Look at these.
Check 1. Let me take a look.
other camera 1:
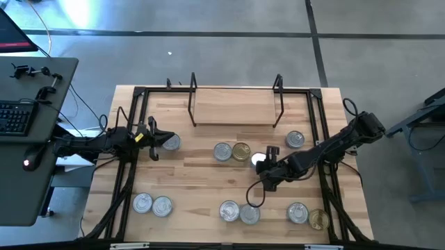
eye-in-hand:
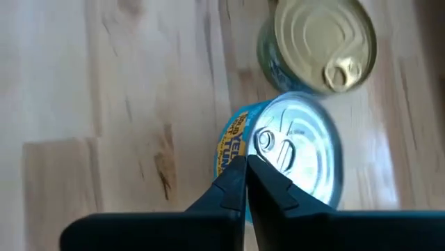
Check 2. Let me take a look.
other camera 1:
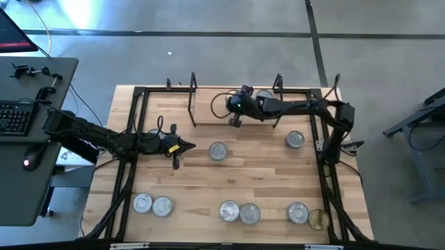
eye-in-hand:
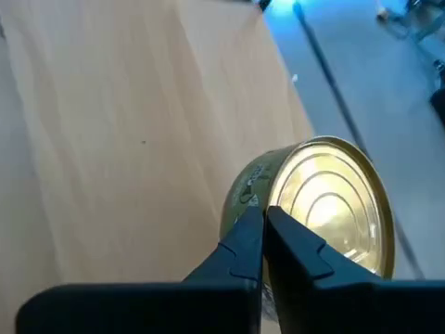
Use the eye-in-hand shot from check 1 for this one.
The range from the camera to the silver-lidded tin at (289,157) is 5.2 inches.
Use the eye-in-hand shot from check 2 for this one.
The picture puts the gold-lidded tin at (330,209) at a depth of 5.2 inches.
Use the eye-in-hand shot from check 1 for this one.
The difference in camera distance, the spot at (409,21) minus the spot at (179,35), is 2.3 inches.
